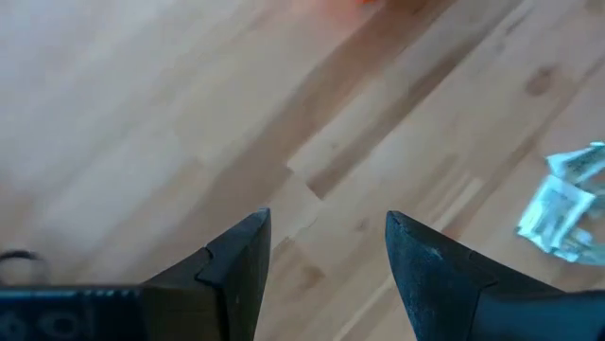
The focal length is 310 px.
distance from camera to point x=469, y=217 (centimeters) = 25.9
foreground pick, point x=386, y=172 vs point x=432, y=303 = point x=432, y=303
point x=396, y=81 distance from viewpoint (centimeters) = 27.3
